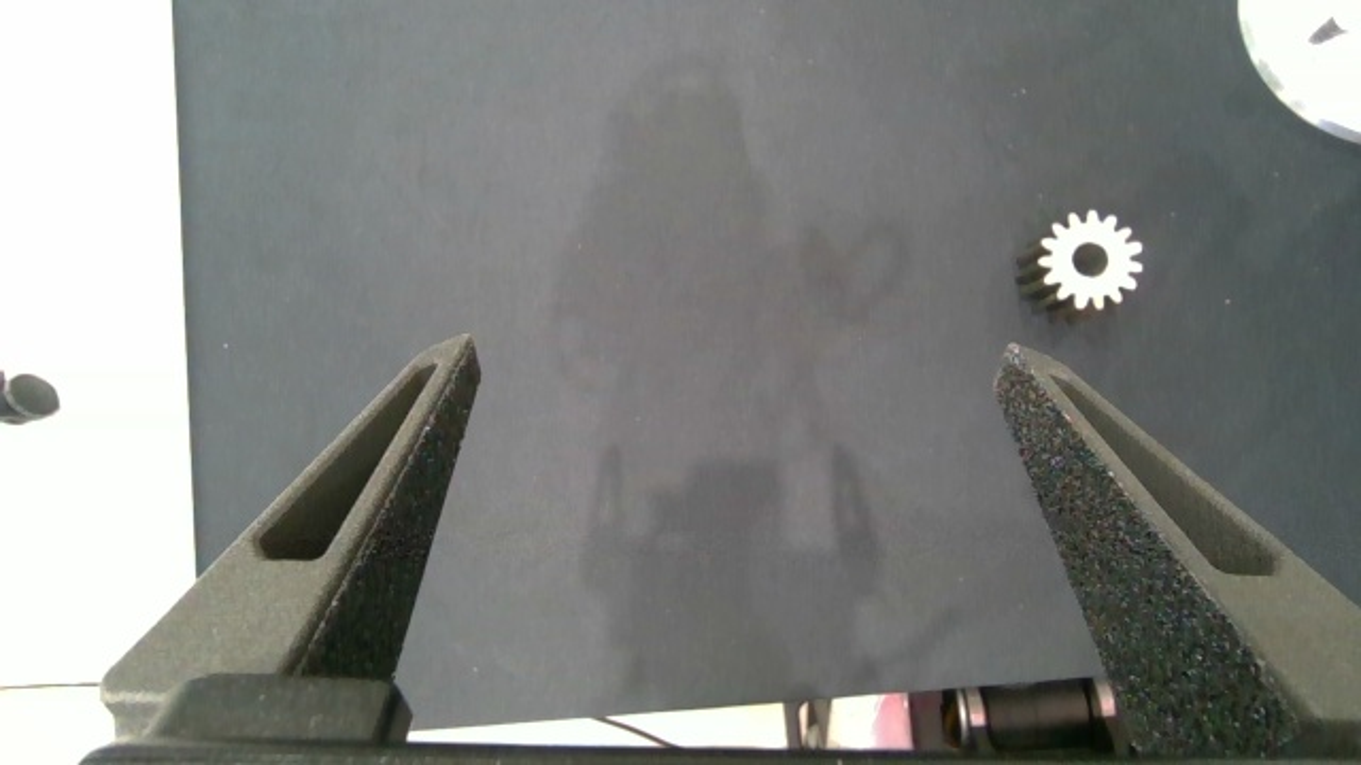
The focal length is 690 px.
measured depth of the gear seen at (1079, 268): 303 millimeters.
width across the gear seen at (1079, 268): 42 millimeters.
